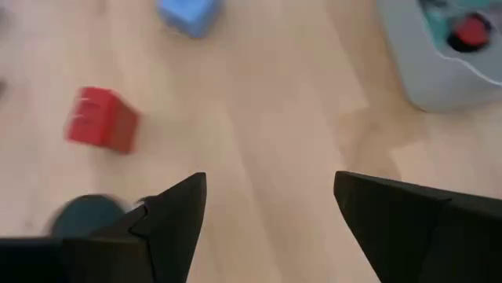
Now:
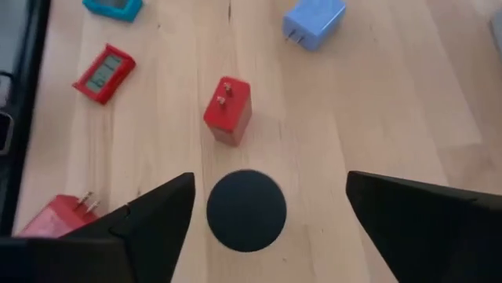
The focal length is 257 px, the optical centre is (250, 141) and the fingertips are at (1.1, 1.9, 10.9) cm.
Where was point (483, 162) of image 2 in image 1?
[371, 124]
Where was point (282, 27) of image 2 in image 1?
[160, 18]
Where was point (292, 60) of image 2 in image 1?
[176, 51]
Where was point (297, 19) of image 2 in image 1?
[172, 7]
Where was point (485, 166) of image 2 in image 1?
[372, 128]
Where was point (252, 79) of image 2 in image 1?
[135, 77]
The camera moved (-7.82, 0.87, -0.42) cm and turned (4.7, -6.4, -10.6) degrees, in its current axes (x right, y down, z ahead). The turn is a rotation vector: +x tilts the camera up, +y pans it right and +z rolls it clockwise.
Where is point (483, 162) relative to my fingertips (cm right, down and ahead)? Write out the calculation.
Match in image 1: (371, 124)
Lens distortion: small
Corrected for the turn = (371, 124) rotated by (-4.7, 6.4, 10.6) degrees = (407, 171)
Shift in x = 407 - 483 = -76 px
Pixels from centre = 407 - 250 = 157 px
Depth = (focal length * move right - pixels from centre * move ahead) / shift = (257 * (-7.82) - 157 * (-0.42)) / (-76) = (-2009.74 - (-65.94)) / (-76) = -1943.8 / (-76) = 25.6 cm
Right of the camera: about 23.5 cm
Down from the camera: about 2.1 cm
Offset = (right, down, depth) - fingertips = (23.5, 2.1, 25.6) - (1.1, 1.9, 10.9) = (22.4, 0.2, 14.7) cm
Would the fingertips close on that exact spot? no
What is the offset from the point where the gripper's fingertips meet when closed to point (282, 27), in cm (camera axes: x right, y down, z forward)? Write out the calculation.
Match in image 1: (160, 18)
Lens distortion: small
Corrected for the turn = (160, 18) rotated by (-4.7, 6.4, 10.6) degrees = (214, 35)
Shift in x = 214 - 282 = -68 px
Pixels from centre = 214 - 250 = -36 px
Depth = (focal length * move right - pixels from centre * move ahead) / shift = (257 * (-7.82) - (-36) * (-0.42)) / (-68) = (-2009.74 - 15.12) / (-68) = -2024.86 / (-68) = 29.8 cm
Right of the camera = (x - centre x) * depth / focal length = (282 - 250) * 29.8 / 257 = 3.7 cm
Down from the camera = (y - centre y) * depth / focal length = (27 - 141) * 29.8 / 257 = -13.2 cm
Offset = (right, down, depth) - fingertips = (3.7, -13.2, 29.8) - (1.1, 1.9, 10.9) = (2.6, -15.1, 18.9) cm
Would the fingertips close on that exact spot? no
